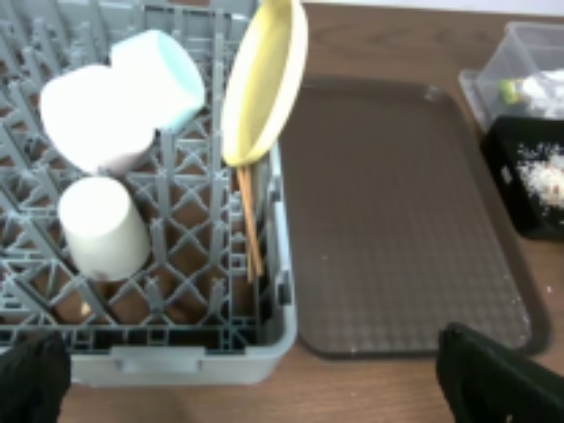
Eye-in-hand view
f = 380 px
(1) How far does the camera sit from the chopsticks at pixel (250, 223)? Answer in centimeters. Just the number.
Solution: 40.9
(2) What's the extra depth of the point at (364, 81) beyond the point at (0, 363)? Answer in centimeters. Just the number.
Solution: 52.3
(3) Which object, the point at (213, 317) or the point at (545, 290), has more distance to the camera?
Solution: point at (545, 290)
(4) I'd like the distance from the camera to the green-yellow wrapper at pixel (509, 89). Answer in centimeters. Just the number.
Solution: 58.4
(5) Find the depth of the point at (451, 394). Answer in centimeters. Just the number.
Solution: 8.8
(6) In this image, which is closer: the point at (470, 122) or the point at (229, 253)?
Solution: point at (229, 253)
